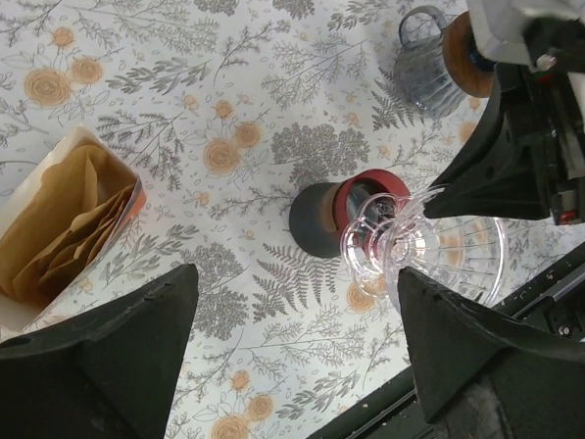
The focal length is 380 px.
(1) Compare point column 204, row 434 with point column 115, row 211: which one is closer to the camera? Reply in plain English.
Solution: Looking at point column 204, row 434 and point column 115, row 211, what sits nearer the lens is point column 115, row 211.
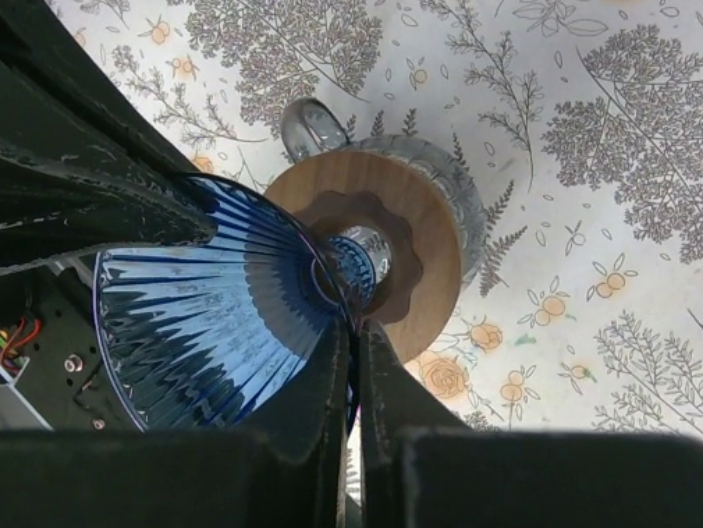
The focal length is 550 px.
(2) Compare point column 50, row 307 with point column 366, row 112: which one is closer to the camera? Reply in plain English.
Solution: Looking at point column 50, row 307 and point column 366, row 112, what sits nearer the lens is point column 366, row 112.
